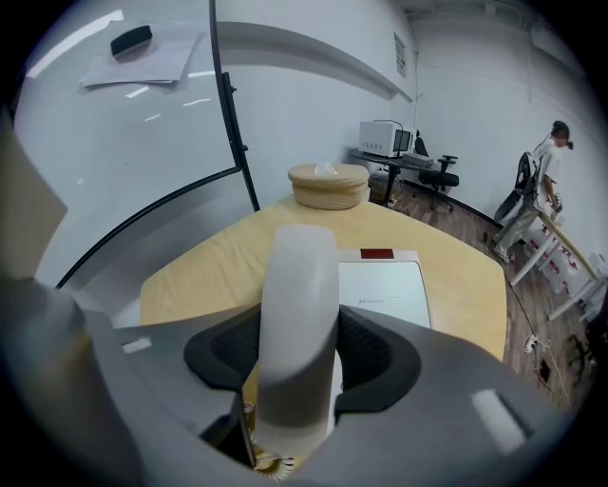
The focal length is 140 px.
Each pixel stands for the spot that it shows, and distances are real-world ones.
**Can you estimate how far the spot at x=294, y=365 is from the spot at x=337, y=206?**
335 millimeters

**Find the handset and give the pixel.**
x=298, y=303

